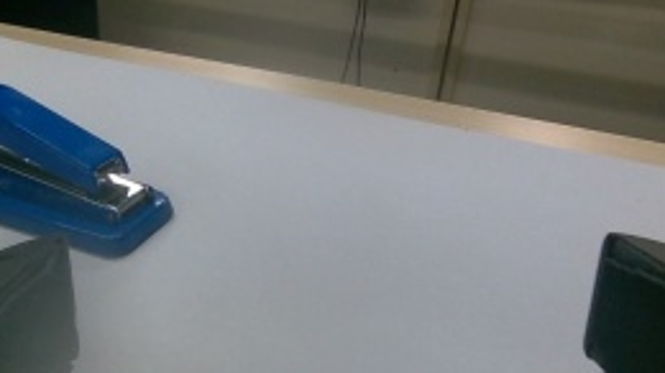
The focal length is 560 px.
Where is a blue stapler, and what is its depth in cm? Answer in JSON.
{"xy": [26, 175], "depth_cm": 27.0}
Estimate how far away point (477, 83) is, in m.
1.44
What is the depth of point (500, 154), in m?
0.36
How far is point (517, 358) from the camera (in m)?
0.21
